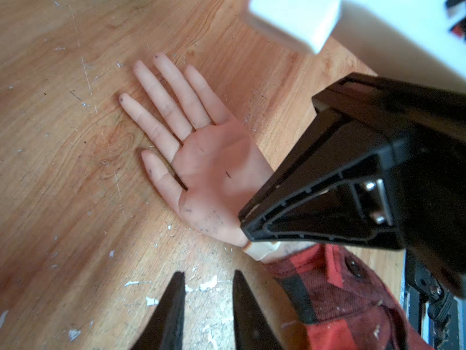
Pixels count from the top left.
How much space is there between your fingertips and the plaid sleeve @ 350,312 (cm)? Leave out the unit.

12.3

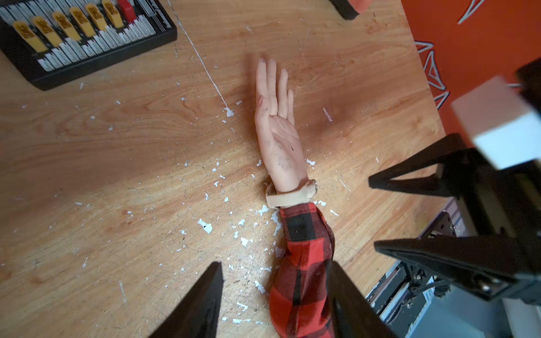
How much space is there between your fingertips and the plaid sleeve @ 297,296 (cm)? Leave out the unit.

15.9

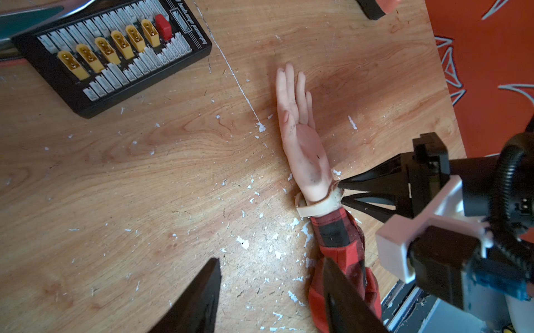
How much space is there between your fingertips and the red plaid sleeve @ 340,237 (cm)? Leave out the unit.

18.2

